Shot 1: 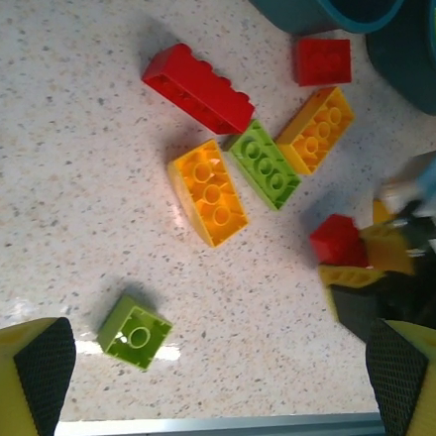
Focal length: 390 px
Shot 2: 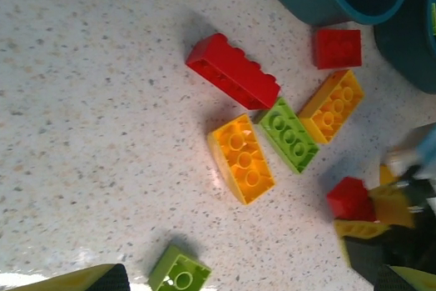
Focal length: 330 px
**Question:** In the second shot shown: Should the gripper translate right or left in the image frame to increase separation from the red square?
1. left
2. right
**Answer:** 1.

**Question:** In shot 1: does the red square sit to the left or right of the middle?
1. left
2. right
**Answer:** 2.

